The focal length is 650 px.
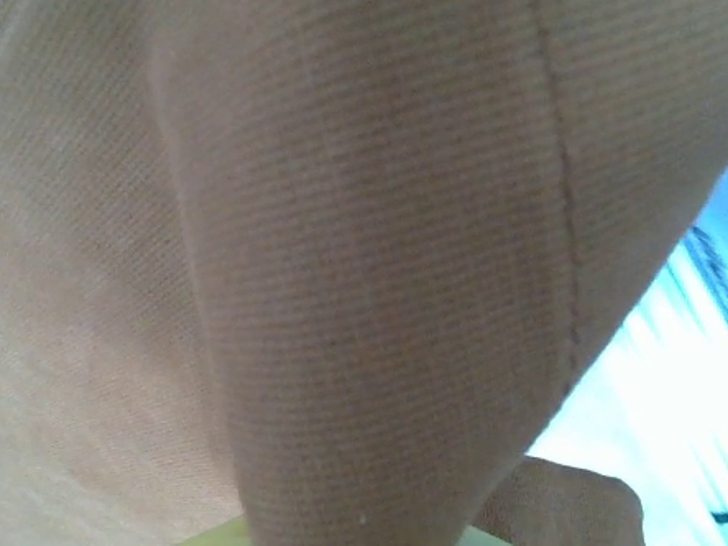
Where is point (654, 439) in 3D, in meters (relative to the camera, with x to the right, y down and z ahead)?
(0.137, 0.079, 0.307)

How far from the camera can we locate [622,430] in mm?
306

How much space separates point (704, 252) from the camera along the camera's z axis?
29.1cm

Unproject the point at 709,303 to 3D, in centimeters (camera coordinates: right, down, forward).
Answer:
(15.5, 1.4, 29.4)

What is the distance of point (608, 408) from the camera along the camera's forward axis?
0.998 feet

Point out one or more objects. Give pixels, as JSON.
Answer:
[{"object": "cloth", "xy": [355, 296]}]

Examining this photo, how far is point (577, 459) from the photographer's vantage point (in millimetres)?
307

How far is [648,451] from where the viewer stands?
1.010 feet

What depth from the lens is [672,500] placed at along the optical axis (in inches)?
12.26

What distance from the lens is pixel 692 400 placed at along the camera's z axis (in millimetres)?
303

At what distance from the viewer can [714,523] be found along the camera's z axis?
0.314 m
